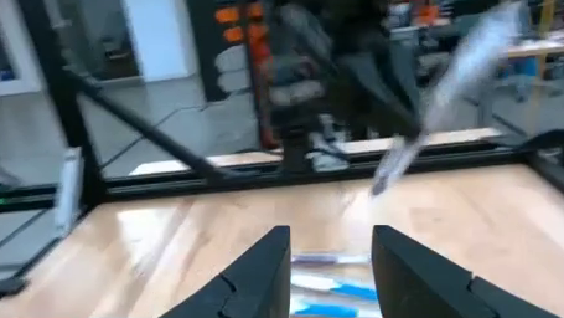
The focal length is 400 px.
Taking the spot at pixel (479,301) as the reference, the spot at pixel (130,255) is farther away by 48.1 cm.
Taking the spot at pixel (430,317) as the reference, the spot at pixel (280,111) is farther away by 26.0 cm.
Taking the spot at pixel (422,230) as the reference, the spot at pixel (58,88) is farther away by 14.6 cm.
The estimated depth of the spot at pixel (202,204) from the camera is 66.0 cm.
